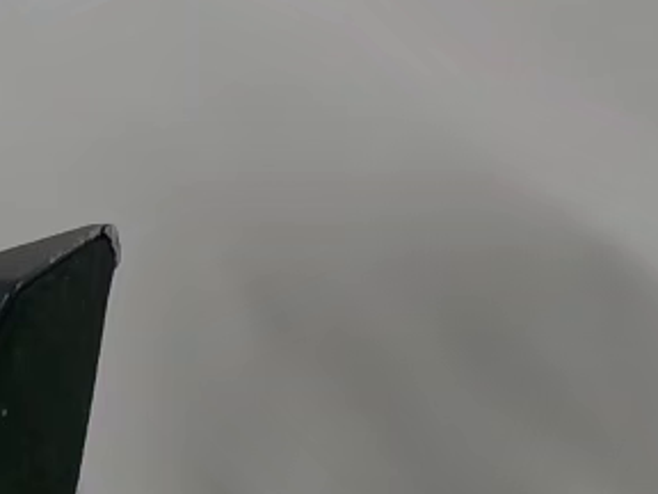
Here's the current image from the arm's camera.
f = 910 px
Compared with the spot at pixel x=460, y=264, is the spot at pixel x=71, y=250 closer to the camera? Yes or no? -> yes
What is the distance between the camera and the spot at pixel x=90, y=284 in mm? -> about 96 millimeters
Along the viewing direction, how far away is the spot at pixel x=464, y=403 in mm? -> about 147 millimeters
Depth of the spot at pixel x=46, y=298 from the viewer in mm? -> about 81 millimeters
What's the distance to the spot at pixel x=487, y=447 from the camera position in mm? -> about 142 millimeters
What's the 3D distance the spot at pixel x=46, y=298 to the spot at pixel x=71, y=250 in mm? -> about 10 millimeters
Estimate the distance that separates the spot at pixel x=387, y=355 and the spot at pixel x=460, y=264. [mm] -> about 21 millimeters
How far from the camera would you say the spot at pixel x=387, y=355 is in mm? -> about 156 millimeters
